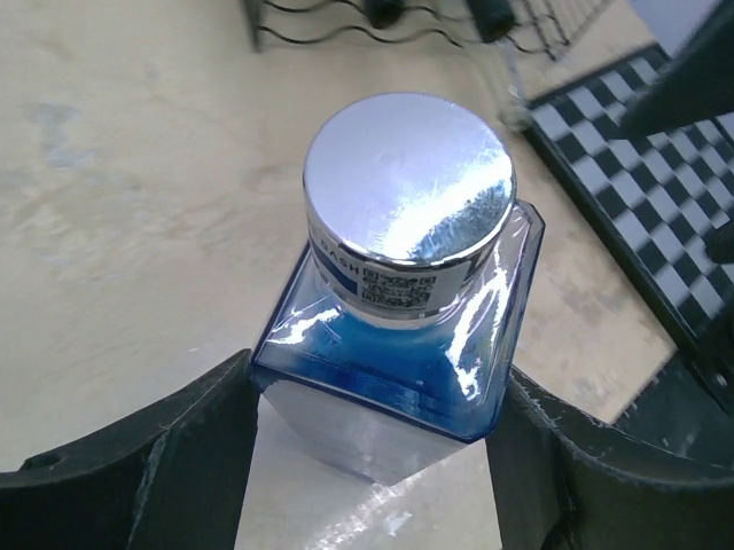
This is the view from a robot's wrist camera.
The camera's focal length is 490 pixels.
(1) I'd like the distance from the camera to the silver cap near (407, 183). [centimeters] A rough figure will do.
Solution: The silver cap near (407, 183) sits 8 centimeters from the camera.
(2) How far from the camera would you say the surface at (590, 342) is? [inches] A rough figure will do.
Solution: From the lens, the surface at (590, 342) is about 18 inches away.
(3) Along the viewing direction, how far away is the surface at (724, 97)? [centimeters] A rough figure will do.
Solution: The distance between the lens and the surface at (724, 97) is 22 centimeters.
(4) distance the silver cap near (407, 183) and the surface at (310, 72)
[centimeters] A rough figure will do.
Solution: A string stretched from the silver cap near (407, 183) to the surface at (310, 72) would measure 43 centimeters.
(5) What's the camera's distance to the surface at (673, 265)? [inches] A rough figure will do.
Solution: From where the picture was taken, the surface at (673, 265) is about 20 inches away.
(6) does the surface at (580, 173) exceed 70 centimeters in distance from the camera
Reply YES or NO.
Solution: NO
